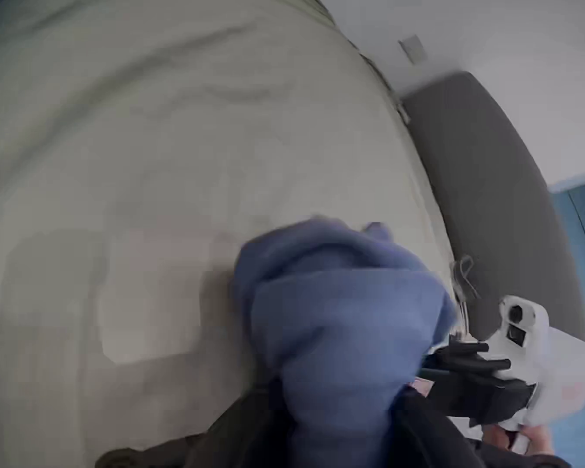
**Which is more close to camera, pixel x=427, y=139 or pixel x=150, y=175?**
pixel x=150, y=175

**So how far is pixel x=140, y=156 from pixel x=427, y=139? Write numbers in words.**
one hundred twenty-five centimetres

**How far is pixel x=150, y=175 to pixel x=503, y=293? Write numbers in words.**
ninety-six centimetres

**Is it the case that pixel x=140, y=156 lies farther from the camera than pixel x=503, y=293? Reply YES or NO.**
NO

